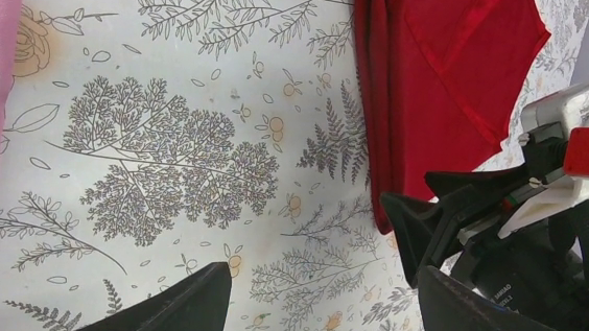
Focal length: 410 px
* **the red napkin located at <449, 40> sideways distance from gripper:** right 4 inches
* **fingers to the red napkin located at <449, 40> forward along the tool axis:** 11 inches
